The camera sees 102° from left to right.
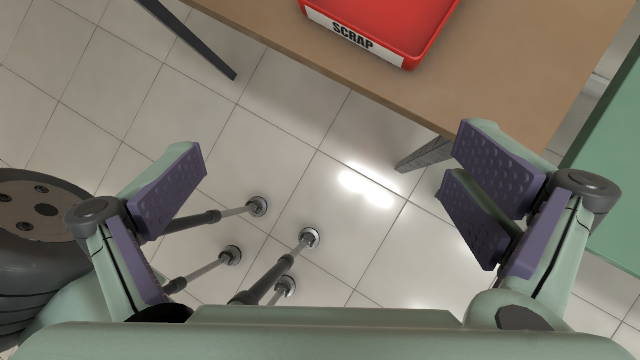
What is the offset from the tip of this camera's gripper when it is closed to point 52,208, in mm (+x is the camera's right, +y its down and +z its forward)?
(-218, 33, 82)

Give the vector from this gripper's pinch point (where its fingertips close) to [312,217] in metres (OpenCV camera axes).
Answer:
(-0.036, 0.180, 1.056)

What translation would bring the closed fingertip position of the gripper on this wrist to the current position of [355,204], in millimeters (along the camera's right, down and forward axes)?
(154, 118, 1029)

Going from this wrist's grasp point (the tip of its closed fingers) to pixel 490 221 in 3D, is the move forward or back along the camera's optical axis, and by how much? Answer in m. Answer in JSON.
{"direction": "back", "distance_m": 0.031}

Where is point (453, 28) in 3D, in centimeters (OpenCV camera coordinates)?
(16.1, -18.3, 31.7)

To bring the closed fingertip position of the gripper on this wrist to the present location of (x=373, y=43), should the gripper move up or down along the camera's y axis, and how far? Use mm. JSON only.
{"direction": "up", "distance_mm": 148}

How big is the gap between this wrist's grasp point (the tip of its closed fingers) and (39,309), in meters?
0.252

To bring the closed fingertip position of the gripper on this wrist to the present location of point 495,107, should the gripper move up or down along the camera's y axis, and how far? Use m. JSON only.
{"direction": "up", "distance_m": 0.075}

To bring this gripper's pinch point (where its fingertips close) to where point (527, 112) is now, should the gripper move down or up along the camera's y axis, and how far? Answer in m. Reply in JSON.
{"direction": "up", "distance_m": 0.068}

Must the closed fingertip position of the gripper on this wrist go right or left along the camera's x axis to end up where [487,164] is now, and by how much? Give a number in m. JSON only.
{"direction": "right", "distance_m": 0.060}

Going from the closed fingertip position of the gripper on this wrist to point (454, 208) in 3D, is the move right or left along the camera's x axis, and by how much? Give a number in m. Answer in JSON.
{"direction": "right", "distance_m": 0.060}

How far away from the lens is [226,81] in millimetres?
1266

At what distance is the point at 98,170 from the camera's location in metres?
1.358

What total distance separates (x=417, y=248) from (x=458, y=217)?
3.583ft

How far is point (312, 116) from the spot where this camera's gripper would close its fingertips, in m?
1.105

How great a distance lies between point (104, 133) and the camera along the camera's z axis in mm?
1359

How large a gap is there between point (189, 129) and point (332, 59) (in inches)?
45.64

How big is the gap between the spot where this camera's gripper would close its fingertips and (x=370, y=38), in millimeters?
233

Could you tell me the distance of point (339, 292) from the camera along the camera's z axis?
1.159 metres

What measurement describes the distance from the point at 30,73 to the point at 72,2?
1.481 feet
